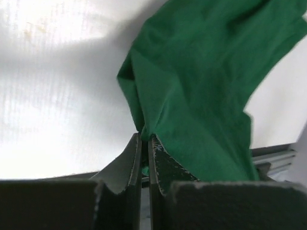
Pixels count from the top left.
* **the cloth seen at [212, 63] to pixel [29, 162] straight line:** 25 cm
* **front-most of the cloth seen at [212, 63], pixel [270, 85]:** the cloth seen at [212, 63]
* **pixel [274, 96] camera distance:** 50 cm
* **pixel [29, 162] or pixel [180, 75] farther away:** pixel [180, 75]
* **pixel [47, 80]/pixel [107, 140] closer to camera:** pixel [47, 80]
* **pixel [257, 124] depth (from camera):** 50 cm
